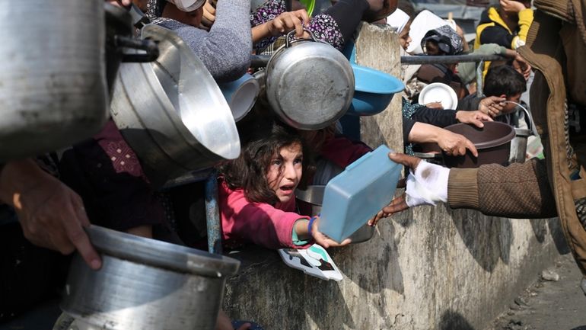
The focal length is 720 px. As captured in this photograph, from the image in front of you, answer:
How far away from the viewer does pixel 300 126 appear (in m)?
2.94

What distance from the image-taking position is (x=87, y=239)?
1553 millimetres

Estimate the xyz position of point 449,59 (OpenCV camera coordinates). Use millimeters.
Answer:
(1100, -738, 5074)

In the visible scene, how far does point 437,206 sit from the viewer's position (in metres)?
4.46

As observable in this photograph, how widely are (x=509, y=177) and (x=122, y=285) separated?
6.24 ft

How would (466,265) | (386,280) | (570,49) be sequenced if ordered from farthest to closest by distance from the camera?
(466,265)
(386,280)
(570,49)

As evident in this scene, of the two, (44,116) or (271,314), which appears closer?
(44,116)

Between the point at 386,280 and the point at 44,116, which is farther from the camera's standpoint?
the point at 386,280

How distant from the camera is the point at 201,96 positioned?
211 cm

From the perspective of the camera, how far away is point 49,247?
1594 mm

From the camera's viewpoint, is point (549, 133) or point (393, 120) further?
point (393, 120)

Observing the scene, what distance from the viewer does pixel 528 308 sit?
5.63 meters

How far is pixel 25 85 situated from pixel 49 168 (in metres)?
0.74

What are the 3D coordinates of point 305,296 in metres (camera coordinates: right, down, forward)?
(0.06, 0.58, 3.19)

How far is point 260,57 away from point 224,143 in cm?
93

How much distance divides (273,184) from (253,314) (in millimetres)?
526

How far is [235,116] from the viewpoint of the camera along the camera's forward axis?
2.74 metres

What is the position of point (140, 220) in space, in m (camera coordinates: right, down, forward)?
(-0.40, 0.14, 1.88)

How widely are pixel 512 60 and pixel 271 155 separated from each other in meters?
4.65

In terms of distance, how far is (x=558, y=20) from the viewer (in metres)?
2.64

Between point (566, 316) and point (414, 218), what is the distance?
1.85m

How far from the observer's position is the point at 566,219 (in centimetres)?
257

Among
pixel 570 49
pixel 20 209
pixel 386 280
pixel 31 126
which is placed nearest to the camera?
pixel 31 126
